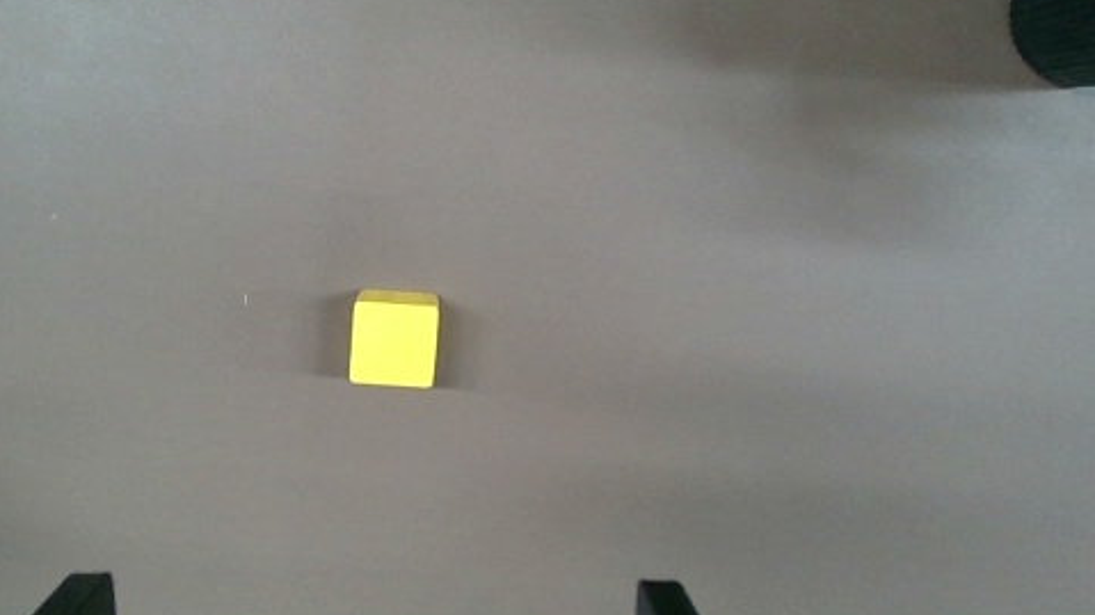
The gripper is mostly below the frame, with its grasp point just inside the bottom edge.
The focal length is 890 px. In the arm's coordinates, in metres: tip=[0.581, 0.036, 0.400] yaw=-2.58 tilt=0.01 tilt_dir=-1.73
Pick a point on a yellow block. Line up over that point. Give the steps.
Yellow block: at (394, 323)
Where the gripper would land: (414, 315)
Offset right in the picture ≈ -0.012 m
Offset up in the picture ≈ -0.004 m
Picture right, in the arm's axes = (cos(yaw), sin(yaw)) = (cos(-2.58), sin(-2.58)) = (-0.846, -0.533)
Picture up, in the arm's axes = (-sin(yaw), cos(yaw)) = (0.533, -0.846)
Move = offset right * picture right + offset up * picture up = -0.012 * (-0.846, -0.533) + (-0.004) * (0.533, -0.846) = (0.008, 0.010) m
Target = tip + move = (0.581, 0.036) + (0.008, 0.010) = (0.589, 0.046) m
Length of the move = sqrt(0.008^2 + 0.010^2) = 0.013 m
Lined up already (within 0.02 m)? 0.013 < 0.02, so yes
